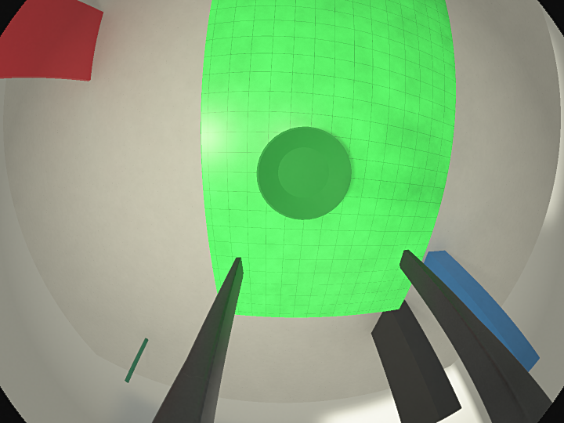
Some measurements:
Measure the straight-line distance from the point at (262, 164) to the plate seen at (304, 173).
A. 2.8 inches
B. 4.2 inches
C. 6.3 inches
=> A. 2.8 inches
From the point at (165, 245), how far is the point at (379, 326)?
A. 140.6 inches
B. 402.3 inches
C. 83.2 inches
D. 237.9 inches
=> C. 83.2 inches
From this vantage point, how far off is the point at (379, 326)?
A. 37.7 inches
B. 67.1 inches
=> B. 67.1 inches
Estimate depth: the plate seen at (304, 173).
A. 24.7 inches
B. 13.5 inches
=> B. 13.5 inches
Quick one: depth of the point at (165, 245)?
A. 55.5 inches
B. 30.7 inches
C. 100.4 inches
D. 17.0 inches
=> A. 55.5 inches
